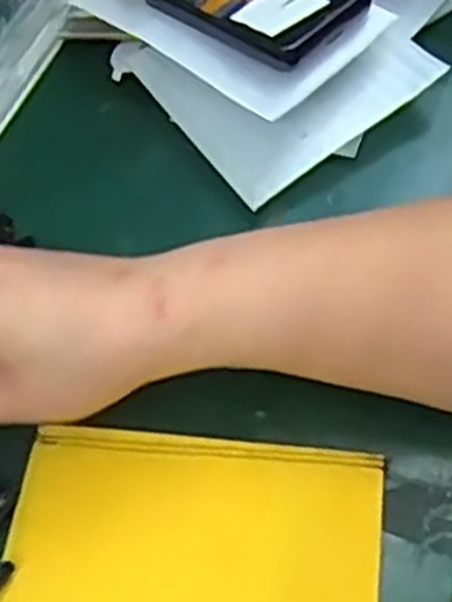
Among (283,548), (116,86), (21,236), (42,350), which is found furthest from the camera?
(116,86)

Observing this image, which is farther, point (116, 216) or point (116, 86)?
point (116, 86)

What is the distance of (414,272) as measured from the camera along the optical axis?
34.8 centimetres

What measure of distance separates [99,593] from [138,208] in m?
0.187

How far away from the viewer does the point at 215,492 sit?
0.382 m

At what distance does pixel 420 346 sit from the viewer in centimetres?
35.7

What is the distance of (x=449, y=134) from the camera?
46.6cm

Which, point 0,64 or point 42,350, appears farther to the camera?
point 0,64

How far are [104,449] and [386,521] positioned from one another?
12.5cm

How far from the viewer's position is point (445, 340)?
354 millimetres

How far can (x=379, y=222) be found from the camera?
14.09 inches

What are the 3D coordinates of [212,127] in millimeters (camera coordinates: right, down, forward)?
(-7, -91, 464)

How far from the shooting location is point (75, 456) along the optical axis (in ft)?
1.298

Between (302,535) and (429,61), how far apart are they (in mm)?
250

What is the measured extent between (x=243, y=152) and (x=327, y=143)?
0.142ft

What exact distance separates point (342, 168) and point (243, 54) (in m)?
0.078

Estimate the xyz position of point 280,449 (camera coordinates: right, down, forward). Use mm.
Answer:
(24, 64, 391)

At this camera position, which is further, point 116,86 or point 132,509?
point 116,86

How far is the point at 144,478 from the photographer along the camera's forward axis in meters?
0.386

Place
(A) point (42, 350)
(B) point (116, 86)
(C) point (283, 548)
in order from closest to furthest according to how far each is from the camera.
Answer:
(A) point (42, 350)
(C) point (283, 548)
(B) point (116, 86)

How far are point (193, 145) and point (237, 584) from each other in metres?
0.220

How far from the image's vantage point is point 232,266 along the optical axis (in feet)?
1.164

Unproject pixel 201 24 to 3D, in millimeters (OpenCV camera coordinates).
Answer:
(-12, -142, 449)
